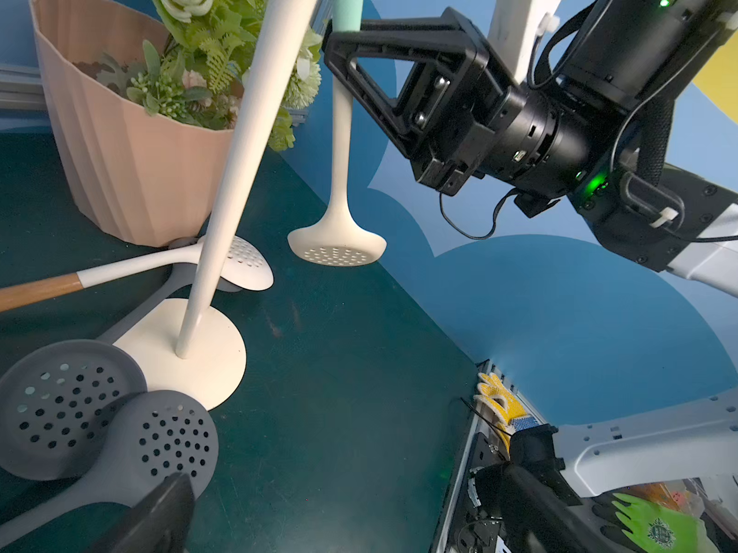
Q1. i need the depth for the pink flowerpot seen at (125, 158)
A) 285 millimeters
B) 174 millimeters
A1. A

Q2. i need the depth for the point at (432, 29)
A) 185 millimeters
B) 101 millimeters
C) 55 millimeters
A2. A

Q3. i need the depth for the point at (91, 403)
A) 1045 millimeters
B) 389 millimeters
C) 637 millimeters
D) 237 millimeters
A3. D

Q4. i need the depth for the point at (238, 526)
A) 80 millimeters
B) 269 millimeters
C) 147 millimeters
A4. B

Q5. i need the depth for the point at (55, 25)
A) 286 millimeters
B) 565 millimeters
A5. A

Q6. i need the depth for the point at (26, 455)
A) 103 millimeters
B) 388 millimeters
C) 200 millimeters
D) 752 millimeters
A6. C

